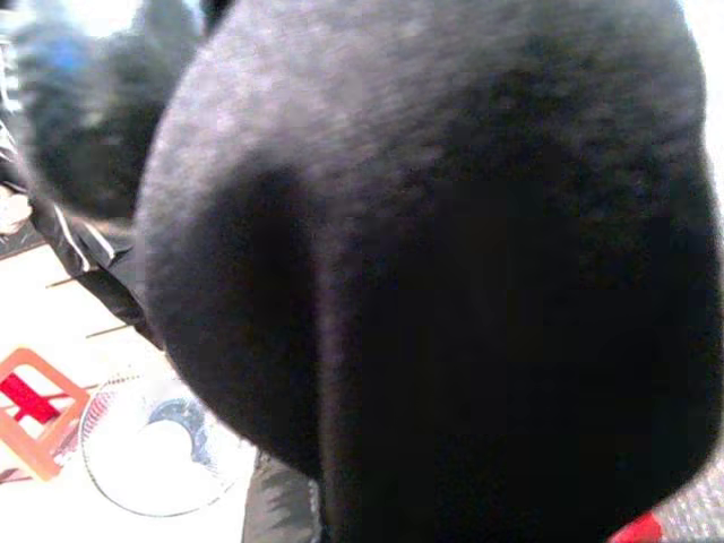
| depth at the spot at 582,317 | 0.05 m. |
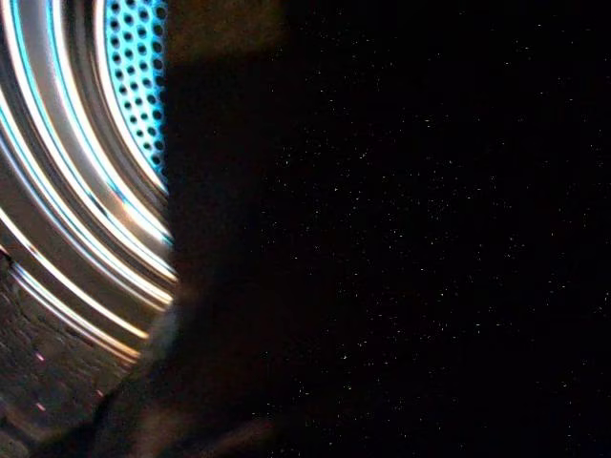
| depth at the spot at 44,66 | 0.33 m. |
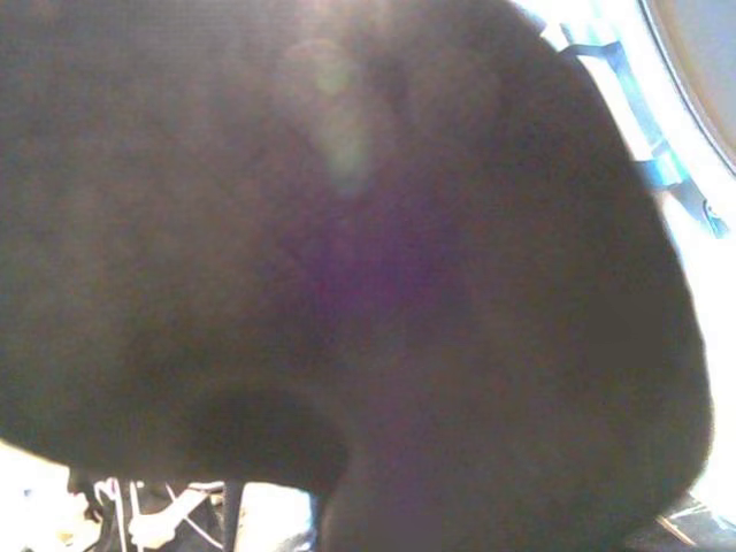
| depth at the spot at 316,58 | 0.09 m. |
